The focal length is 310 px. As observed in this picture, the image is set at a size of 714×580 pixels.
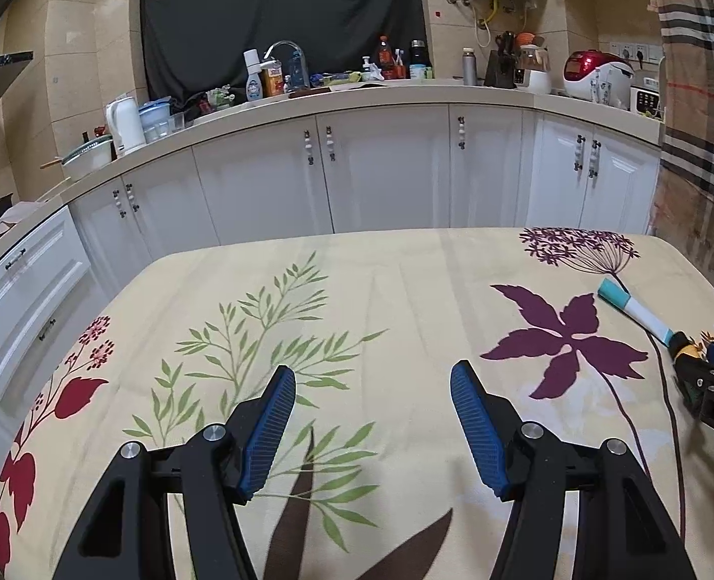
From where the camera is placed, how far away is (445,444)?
146 mm

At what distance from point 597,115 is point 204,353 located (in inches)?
39.37

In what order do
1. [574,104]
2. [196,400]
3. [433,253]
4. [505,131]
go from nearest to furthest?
[196,400] → [433,253] → [574,104] → [505,131]

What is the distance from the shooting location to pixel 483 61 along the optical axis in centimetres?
114.4

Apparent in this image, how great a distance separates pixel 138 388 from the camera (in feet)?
0.645

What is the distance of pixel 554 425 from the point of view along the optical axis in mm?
139

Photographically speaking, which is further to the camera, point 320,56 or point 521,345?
point 320,56

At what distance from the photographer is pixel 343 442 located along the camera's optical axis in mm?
155

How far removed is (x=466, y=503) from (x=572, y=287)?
0.689 ft

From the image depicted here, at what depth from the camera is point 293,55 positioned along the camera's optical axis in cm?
111.6

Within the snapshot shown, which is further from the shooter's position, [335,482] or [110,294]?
[110,294]

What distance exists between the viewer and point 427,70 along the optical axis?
1230 mm

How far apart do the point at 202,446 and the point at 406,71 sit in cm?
168.2

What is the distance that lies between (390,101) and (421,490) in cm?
98.6

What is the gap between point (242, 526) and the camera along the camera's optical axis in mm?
116

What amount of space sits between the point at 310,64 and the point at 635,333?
62.84 inches

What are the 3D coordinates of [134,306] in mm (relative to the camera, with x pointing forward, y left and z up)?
(303, 269, -19)

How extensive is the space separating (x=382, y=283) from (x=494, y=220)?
1.049 metres

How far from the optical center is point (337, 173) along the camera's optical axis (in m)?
0.977

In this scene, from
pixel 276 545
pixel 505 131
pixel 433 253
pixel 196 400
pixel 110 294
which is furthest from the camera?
pixel 110 294

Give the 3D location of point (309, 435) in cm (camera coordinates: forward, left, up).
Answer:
(16.1, 2.8, -8.2)

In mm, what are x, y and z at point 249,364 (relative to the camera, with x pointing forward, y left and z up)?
(210, 78, -53)

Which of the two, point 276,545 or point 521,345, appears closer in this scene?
point 276,545
